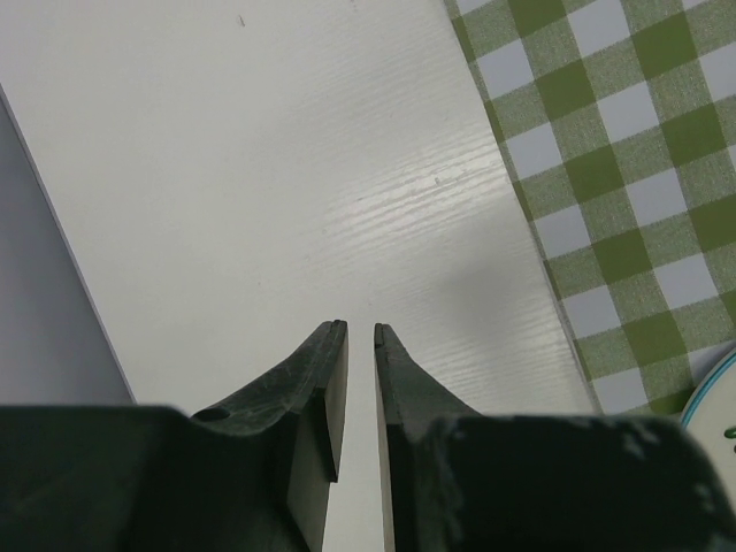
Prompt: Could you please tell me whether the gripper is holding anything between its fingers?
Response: No, nothing.

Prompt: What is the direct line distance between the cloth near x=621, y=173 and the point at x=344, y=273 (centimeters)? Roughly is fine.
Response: 17 centimeters.

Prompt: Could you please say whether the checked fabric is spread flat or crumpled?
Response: Spread flat.

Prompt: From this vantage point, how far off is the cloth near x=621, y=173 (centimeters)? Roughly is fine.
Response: 24 centimeters.

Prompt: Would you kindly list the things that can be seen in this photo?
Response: A white table surface, a green-and-white checked cloth, part of a pale round dish with a blue-green rim, and the dark fingers of a gripper.

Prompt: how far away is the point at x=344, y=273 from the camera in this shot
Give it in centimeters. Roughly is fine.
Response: 29 centimeters.

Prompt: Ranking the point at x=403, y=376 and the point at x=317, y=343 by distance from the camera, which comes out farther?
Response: The point at x=317, y=343.

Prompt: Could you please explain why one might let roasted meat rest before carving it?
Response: Resting helps the meat keep more of its juices when it is cut.

